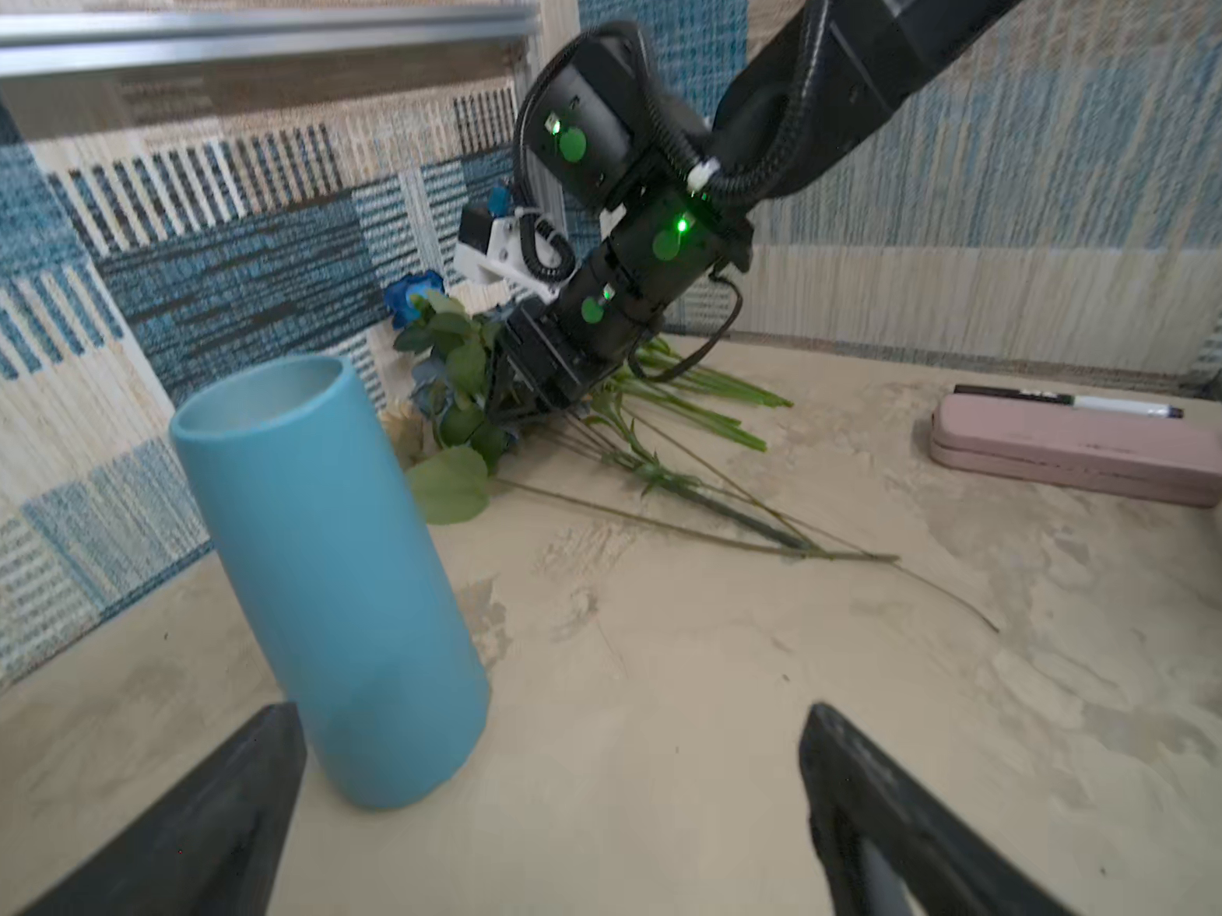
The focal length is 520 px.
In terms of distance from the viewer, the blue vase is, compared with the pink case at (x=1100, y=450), closer.
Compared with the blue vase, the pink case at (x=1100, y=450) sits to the right in the photo.
